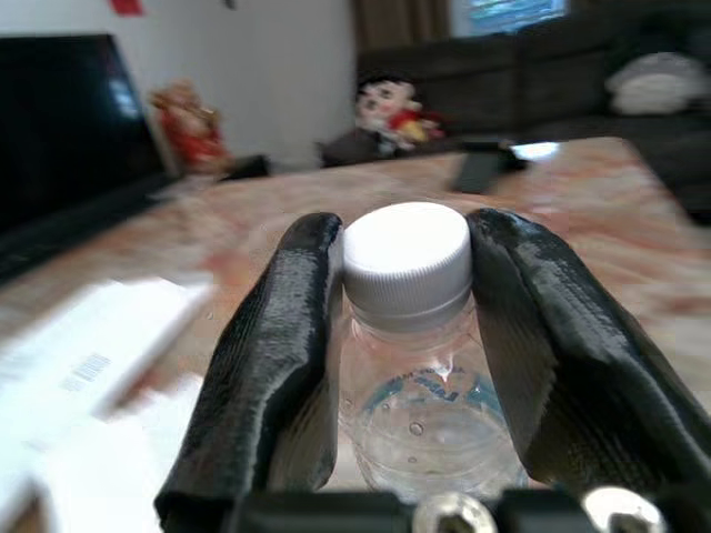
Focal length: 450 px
[INFO] the spot at pixel <154, 325> distance from lens (centimetres): 42.1
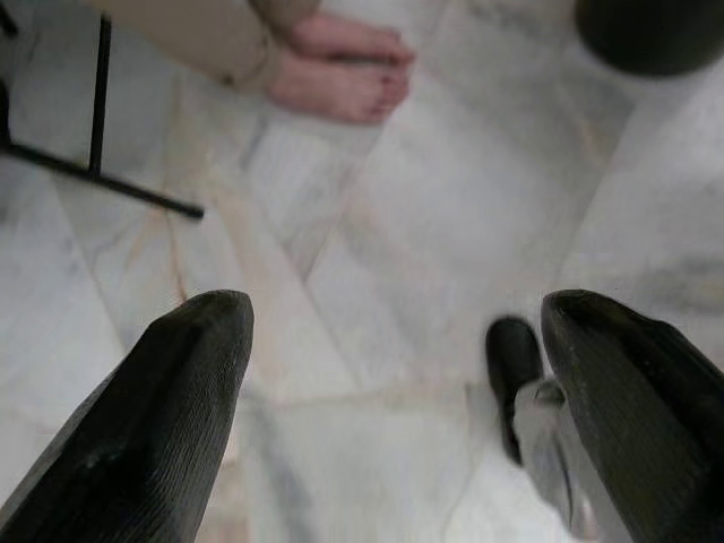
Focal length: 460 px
[INFO] the spot at pixel <433, 371> distance from lens (centimetres): 64.6
